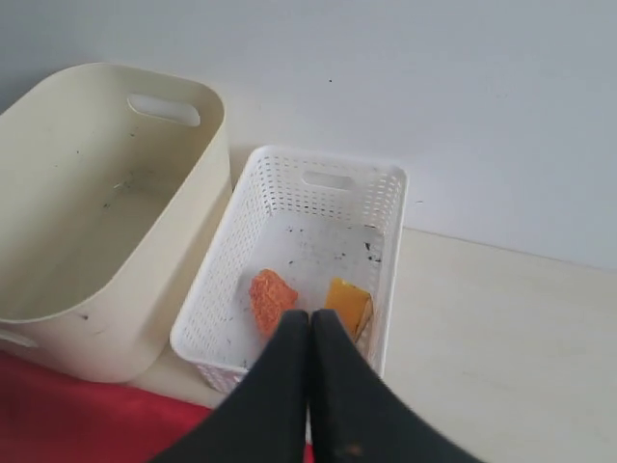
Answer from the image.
What is the depth value of the spot at (586, 382)?
1: 21.7 centimeters 2: 39.0 centimeters
Answer: 2
depth of the spot at (167, 338)
1: 21.0 centimeters 2: 40.4 centimeters 3: 10.9 centimeters 4: 5.7 centimeters
Answer: 2
Which one is farther, camera-wise: the spot at (572, 139) or the spot at (426, 321)?
1: the spot at (426, 321) 2: the spot at (572, 139)
Answer: 1
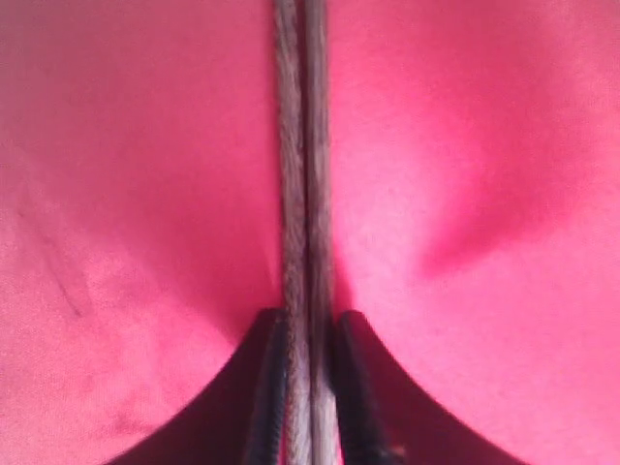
What is the depth value of the spot at (467, 252)?
1: 11.7 centimeters 2: 7.7 centimeters
Answer: 1
depth of the spot at (539, 356)
1: 5.7 centimeters 2: 2.7 centimeters 3: 12.0 centimeters
Answer: 3
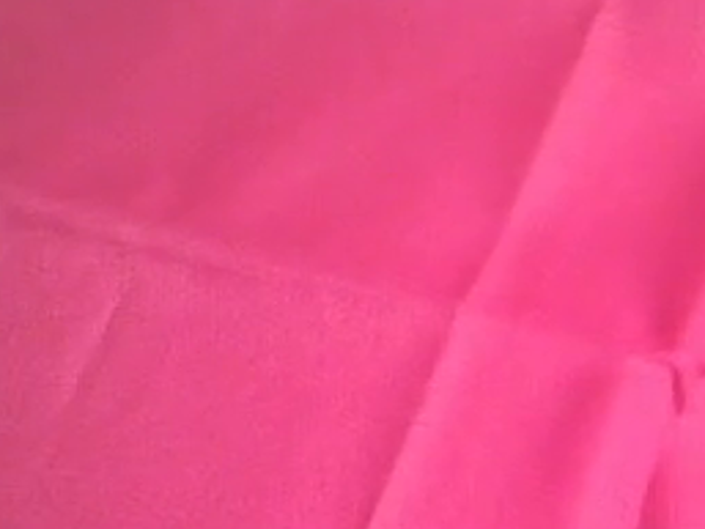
What is the depth value of the spot at (574, 119)?
1: 30.9 centimeters 2: 63.6 centimeters
Answer: 1
depth of the spot at (163, 272)
1: 61.2 centimeters 2: 31.4 centimeters
Answer: 2
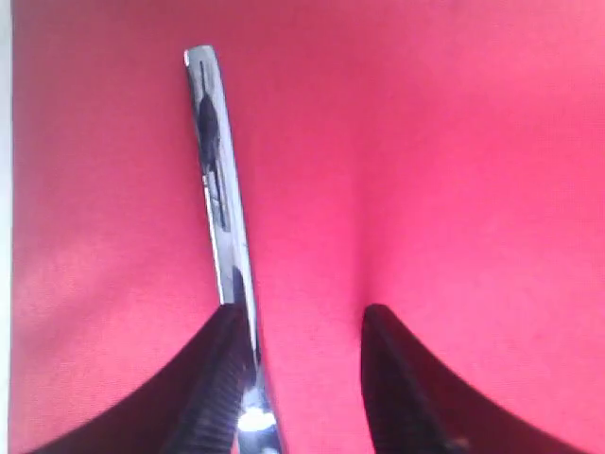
What is the depth value of the spot at (287, 301)?
1: 8.7 centimeters 2: 12.9 centimeters
Answer: 2
depth of the spot at (199, 54)
1: 4.1 centimeters 2: 13.6 centimeters 3: 2.2 centimeters 4: 7.5 centimeters
Answer: 2
